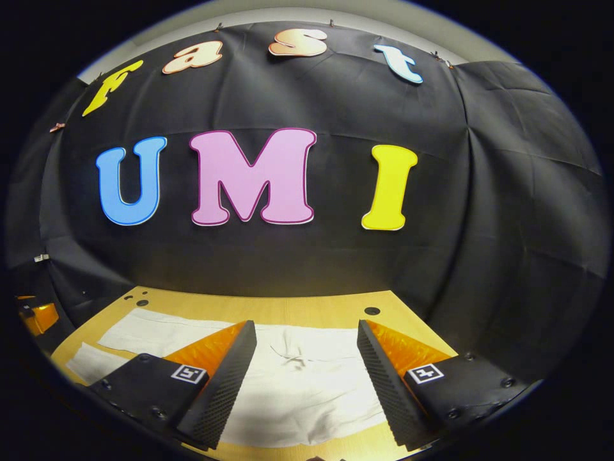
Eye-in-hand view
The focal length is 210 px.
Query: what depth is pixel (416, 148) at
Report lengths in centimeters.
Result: 59.5 centimeters
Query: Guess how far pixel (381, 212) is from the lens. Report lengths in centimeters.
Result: 65.1 centimeters
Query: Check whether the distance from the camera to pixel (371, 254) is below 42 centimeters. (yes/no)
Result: no
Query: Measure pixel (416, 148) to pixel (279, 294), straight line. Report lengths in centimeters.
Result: 78.0 centimeters
